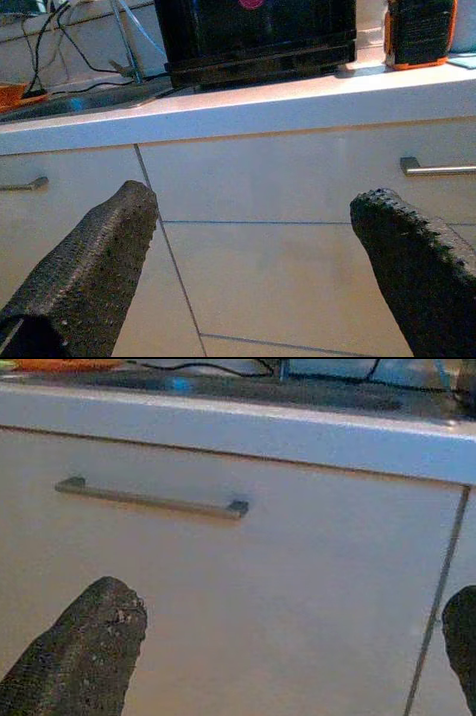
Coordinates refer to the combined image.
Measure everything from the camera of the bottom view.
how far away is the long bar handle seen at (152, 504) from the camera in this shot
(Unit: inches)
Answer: approx. 18.3 inches
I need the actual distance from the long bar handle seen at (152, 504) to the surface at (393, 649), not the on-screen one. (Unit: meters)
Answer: approx. 0.273 meters
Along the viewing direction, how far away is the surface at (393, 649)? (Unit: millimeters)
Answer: approx. 455 millimeters
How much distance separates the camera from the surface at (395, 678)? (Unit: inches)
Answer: approx. 18.3 inches
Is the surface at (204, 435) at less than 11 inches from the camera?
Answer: no
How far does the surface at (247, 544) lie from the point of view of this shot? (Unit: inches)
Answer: approx. 18.4 inches
